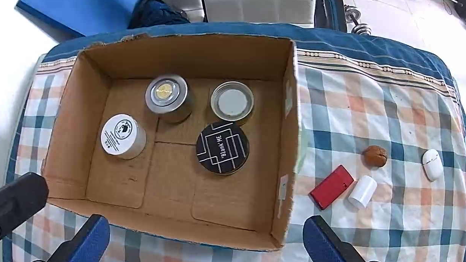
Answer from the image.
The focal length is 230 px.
### To shift the view from the white jar toward the white cylinder located at (362, 192), should the camera pan right or left?
right

### If the white jar and the brown nut located at (375, 155) traded places in a tray, with the brown nut located at (375, 155) moving to where the white jar is, which way in the image would the brown nut located at (375, 155) move, left or right?
left

### If one arm comes in from the left edge of the photo and another from the right, which arm is nearer to the white cylinder located at (362, 192), right or left?
right

